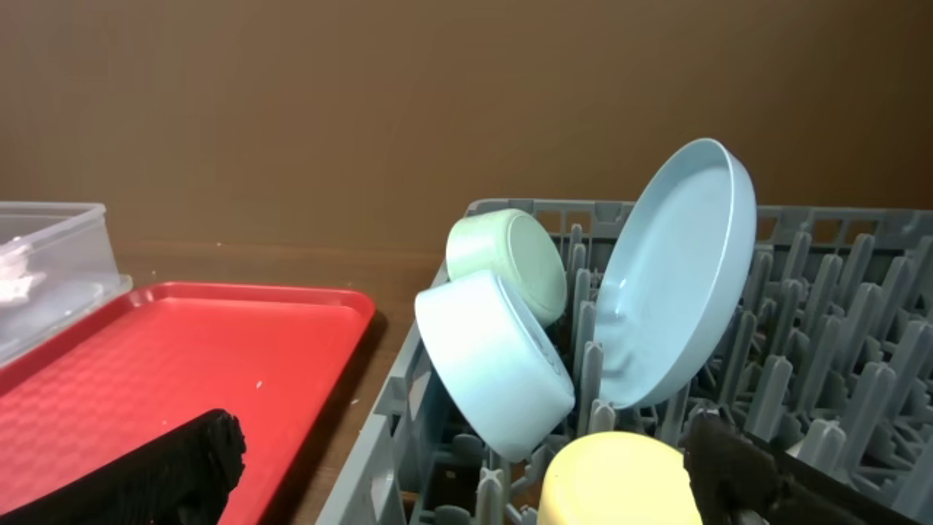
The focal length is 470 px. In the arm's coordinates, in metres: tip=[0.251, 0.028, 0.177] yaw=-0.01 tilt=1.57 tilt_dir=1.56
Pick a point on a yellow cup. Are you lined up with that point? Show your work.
Yellow cup: at (613, 481)
Going straight down, the gripper lands: below the picture
Gap right in the picture ≈ 0.050 m
Gap up in the picture ≈ 0.041 m
Picture right, in the arm's axes = (cos(yaw), sin(yaw)) = (cos(-0.01), sin(-0.01)) = (1.000, -0.010)
Picture up, in the arm's axes = (-sin(yaw), cos(yaw)) = (0.010, 1.000)
Move = gap right × picture right + gap up × picture up = 0.050 × (1.000, -0.010) + 0.041 × (0.010, 1.000) = (0.050, 0.041) m
Target = tip + move = (0.251, 0.028) + (0.050, 0.041) = (0.301, 0.069) m
Length of the move = √(0.050² + 0.041²) = 0.065 m
Lined up (within 0.02 m)? 0.065 ≥ 0.02, so no
